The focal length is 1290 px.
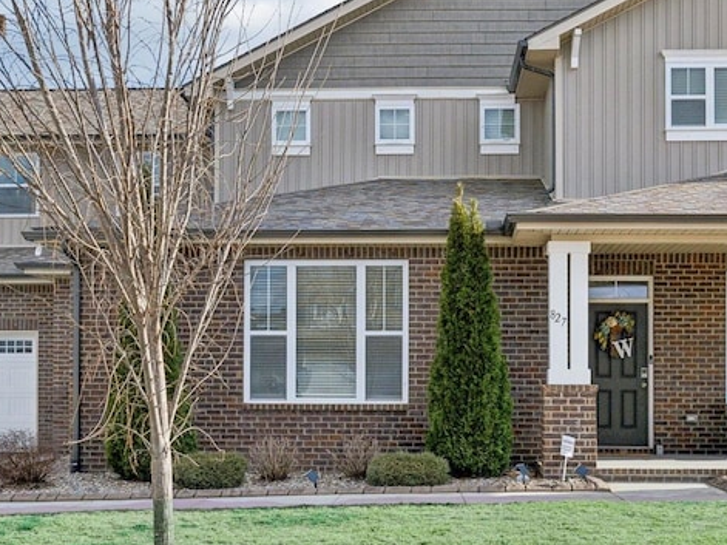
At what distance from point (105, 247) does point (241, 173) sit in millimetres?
1005

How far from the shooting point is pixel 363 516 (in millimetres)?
11839

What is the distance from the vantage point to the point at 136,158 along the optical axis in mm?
7426

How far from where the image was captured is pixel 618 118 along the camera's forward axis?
55.0ft

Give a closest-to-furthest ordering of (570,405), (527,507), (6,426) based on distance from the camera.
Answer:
(527,507), (570,405), (6,426)

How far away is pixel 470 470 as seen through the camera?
47.8 ft

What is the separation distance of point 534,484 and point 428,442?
1.38 metres

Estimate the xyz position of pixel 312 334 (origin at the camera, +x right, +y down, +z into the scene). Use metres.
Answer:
(-0.62, 0.76, 15.95)

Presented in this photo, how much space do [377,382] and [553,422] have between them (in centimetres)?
241

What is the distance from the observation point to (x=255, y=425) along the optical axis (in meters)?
15.9

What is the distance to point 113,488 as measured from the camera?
14.4 m

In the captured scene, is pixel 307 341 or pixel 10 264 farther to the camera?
pixel 10 264

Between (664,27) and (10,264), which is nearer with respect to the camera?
(664,27)

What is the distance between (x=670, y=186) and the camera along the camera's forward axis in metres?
15.9

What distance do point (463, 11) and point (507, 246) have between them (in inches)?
219

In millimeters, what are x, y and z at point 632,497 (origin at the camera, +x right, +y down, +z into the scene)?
(2675, 2241, 12906)

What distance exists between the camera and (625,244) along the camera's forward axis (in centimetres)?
1588

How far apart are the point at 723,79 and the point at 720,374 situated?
3853 mm

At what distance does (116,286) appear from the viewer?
316 inches

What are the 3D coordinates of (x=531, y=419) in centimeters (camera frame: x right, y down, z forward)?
(205, 178, 1577)

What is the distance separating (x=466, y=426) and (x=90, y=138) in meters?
7.89

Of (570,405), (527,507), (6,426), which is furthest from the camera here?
(6,426)

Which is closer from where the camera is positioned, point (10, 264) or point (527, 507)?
point (527, 507)
